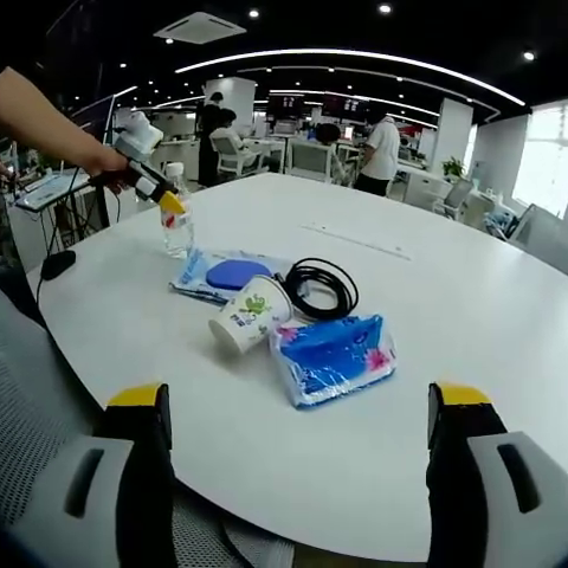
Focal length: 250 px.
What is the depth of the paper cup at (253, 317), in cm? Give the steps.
True size ≈ 5.2 cm
Edge pixels: (234, 298), (268, 331)
Apparent size = √((268 - 234)² + (331 - 298)²) = 47 px
Distance from the camera = focal length · true size / apparent size = 250 · 5.2 / 47 = 27.7 cm
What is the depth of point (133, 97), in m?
3.99
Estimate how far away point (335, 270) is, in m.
0.47
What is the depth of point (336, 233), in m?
0.62
